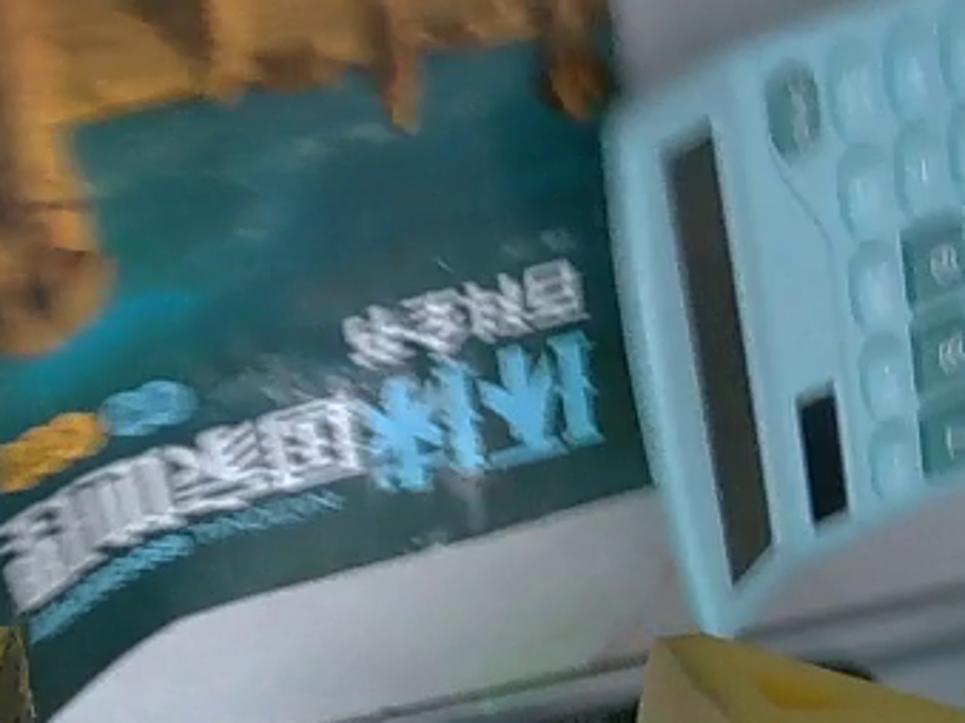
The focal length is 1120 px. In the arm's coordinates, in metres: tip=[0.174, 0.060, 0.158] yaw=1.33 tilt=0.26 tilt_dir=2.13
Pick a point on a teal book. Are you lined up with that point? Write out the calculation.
Teal book: at (269, 314)
Going straight down, the gripper lands at: (210, 270)
Error right in the picture ≈ 0.012 m
Error up in the picture ≈ -0.010 m
Picture right, in the arm's axes = (cos(yaw), sin(yaw)) = (cos(1.33), sin(1.33)) = (0.238, 0.971)
Picture up, in the arm's axes = (-sin(yaw), cos(yaw)) = (-0.971, 0.238)
Move = error right × picture right + error up × picture up = 0.012 × (0.238, 0.971) + (-0.010) × (-0.971, 0.238) = (0.013, 0.009) m
Goal = tip + move = (0.174, 0.060) + (0.013, 0.009) = (0.187, 0.069) m
Length of the move = √(0.013² + 0.009²) = 0.016 m
Lined up (within 0.02 m)? 0.016 < 0.02, so yes
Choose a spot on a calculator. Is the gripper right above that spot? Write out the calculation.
Calculator: at (909, 257)
Going straight down, the gripper lands at: (210, 270)
Error right in the picture ≈ 0.149 m
Error up in the picture ≈ -0.002 m
Picture right, in the arm's axes = (cos(yaw), sin(yaw)) = (cos(1.33), sin(1.33)) = (0.238, 0.971)
Picture up, in the arm's axes = (-sin(yaw), cos(yaw)) = (-0.971, 0.238)
Move = error right × picture right + error up × picture up = 0.149 × (0.238, 0.971) + (-0.002) × (-0.971, 0.238) = (0.037, 0.144) m
Goal = tip + move = (0.174, 0.060) + (0.037, 0.144) = (0.211, 0.204) m
Length of the move = √(0.037² + 0.144²) = 0.149 m
Lined up (within 0.02 m)? 0.149 ≥ 0.02, so no
